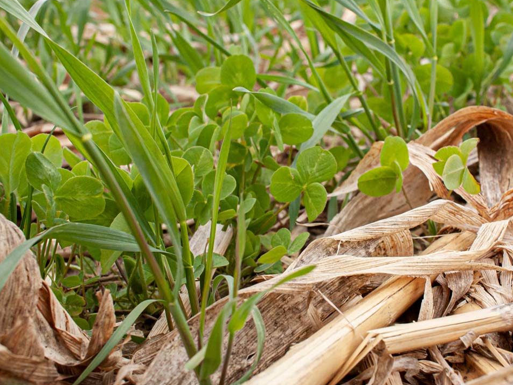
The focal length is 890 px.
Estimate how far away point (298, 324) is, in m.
0.42
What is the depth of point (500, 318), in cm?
40.9
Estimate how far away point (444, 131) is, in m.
0.56
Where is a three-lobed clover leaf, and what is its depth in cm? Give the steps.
Pixel: (305, 180)
Edges: (286, 201), (330, 152)
Apparent size = √((330 - 286)² + (201 - 152)²) = 66 px
True size ≈ 3.6 cm
Distance = focal length · true size / apparent size = 890 · 3.6 / 66 = 48.5 cm
